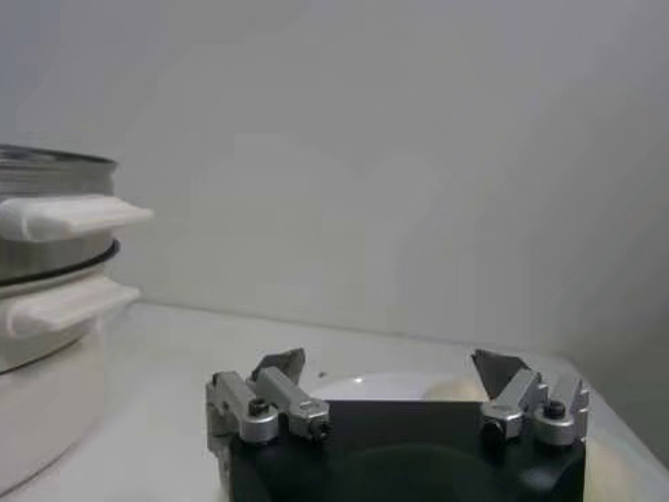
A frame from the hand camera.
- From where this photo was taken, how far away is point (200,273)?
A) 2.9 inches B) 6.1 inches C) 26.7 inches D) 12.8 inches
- C) 26.7 inches
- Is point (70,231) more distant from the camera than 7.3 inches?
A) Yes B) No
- A) Yes
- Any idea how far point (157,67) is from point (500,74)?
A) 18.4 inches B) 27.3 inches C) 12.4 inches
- A) 18.4 inches
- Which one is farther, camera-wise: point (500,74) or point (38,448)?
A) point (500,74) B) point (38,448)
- A) point (500,74)
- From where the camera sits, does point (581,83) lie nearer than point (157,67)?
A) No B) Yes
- B) Yes
